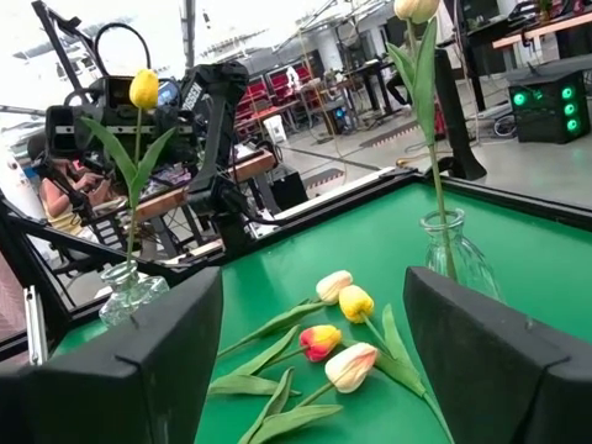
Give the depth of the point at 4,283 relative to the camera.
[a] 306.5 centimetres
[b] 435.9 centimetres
a
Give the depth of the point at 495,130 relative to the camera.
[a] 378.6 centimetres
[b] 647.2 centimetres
a
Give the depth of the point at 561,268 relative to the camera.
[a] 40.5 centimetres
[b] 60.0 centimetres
a
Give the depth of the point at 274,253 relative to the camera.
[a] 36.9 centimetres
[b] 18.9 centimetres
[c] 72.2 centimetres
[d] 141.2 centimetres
c
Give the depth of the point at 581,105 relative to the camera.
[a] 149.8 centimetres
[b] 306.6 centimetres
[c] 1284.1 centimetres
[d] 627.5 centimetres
b
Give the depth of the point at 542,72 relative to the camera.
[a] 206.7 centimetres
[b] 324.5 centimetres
b
